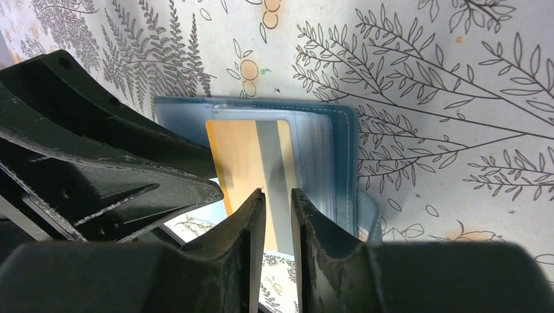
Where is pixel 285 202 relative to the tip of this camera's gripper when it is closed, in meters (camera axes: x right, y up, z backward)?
(0.004, -0.006, -0.009)

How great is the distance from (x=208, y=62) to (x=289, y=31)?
0.063 m

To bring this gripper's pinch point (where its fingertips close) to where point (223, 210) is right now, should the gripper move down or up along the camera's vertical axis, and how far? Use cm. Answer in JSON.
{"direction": "down", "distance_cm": 2.2}

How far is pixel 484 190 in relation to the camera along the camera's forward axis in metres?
0.103

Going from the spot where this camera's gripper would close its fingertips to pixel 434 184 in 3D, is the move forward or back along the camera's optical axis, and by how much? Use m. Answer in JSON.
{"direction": "back", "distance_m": 0.035}

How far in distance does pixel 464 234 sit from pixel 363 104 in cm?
6.7

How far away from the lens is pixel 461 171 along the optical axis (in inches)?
4.17

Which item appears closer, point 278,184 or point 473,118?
point 473,118

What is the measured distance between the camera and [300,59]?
5.11 inches

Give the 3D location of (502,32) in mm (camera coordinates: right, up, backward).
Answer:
(67, 38, -84)

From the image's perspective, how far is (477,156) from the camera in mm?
101

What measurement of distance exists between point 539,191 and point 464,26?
60 millimetres

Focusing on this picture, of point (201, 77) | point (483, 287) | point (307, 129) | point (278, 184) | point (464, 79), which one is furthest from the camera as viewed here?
point (201, 77)

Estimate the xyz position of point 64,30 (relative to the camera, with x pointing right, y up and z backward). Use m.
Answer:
(-0.218, 0.131, -0.283)

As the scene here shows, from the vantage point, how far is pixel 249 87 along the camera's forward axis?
0.156m

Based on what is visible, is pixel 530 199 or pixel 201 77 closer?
pixel 530 199

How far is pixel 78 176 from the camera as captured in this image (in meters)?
0.151

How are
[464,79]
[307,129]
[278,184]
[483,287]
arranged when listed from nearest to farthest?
1. [483,287]
2. [464,79]
3. [307,129]
4. [278,184]

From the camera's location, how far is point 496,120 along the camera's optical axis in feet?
0.306

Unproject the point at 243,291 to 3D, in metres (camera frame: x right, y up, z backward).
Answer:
(-0.009, -0.034, -0.073)

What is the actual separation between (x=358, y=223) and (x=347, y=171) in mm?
30

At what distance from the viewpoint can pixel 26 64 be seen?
0.149 meters

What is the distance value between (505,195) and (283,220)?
4.13 inches

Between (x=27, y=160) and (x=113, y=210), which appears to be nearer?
(x=27, y=160)

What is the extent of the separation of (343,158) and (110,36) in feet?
0.727

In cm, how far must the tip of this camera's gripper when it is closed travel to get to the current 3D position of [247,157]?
2.7

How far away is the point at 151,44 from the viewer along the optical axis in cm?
19.8
